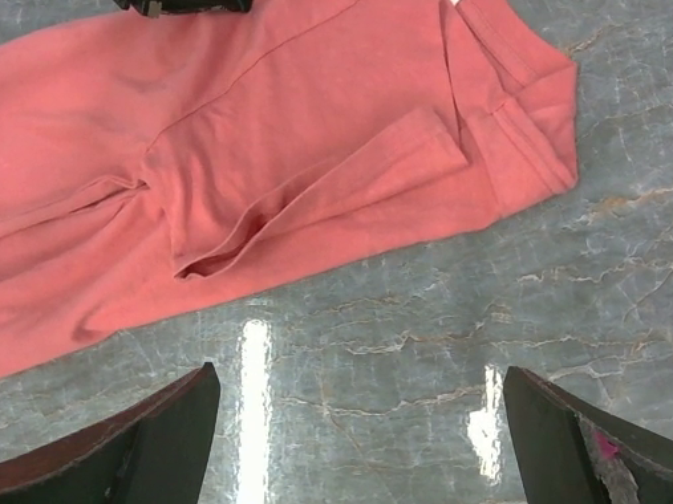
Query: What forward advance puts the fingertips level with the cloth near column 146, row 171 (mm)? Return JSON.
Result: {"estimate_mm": 219}
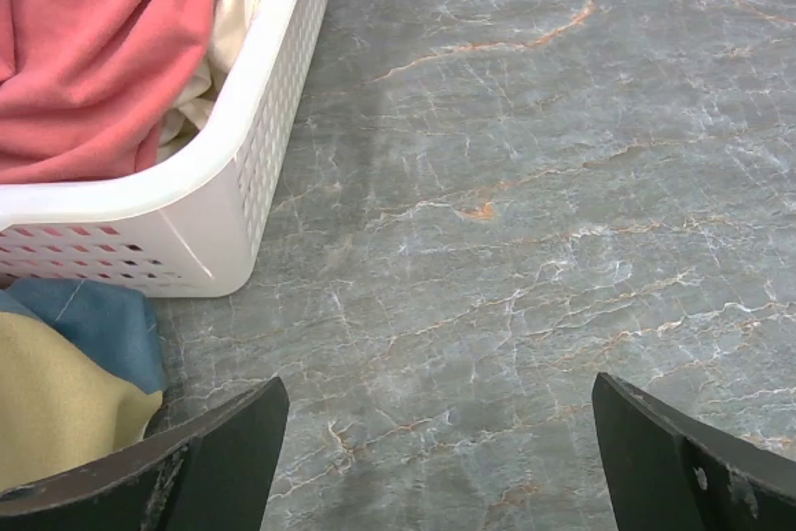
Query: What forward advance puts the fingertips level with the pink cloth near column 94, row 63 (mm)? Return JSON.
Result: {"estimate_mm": 135}
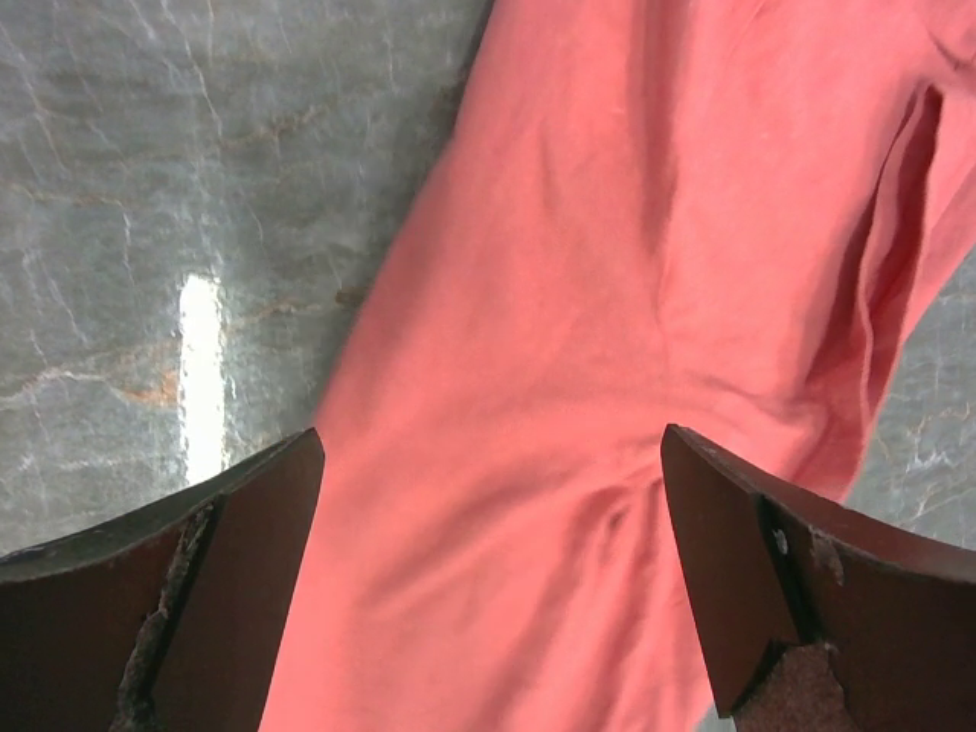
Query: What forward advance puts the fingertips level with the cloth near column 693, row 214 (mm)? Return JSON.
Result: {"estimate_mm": 122}
